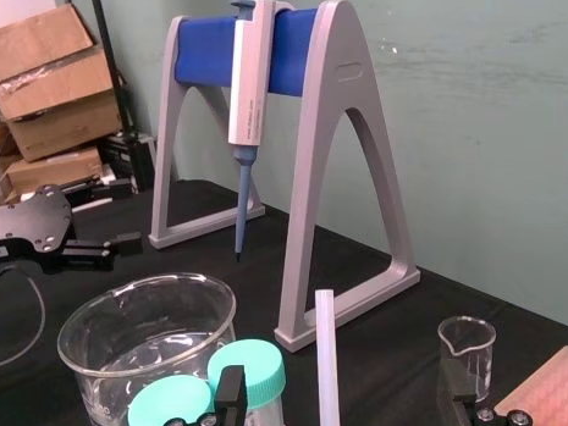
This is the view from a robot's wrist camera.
[INFO] closer to viewer pixel [407, 89] vs the stirring rod at pixel [327, 365]: stirring rod at pixel [327, 365]
[INFO] pixel [1, 4]/pixel [36, 186] farther from lens: pixel [1, 4]
[INFO] pixel [17, 198] camera depth (meters): 1.73
[INFO] pixel [7, 60] distance from lens (meters): 1.63
[INFO] pixel [78, 17] depth estimate (meters): 1.72
[INFO] pixel [112, 221] camera distance (meters): 0.74
[INFO] distance between pixel [17, 198] and the stirring rod at pixel [327, 365] (meters): 1.82
[INFO] line length pixel [7, 60] to pixel [1, 4] (meters): 0.84
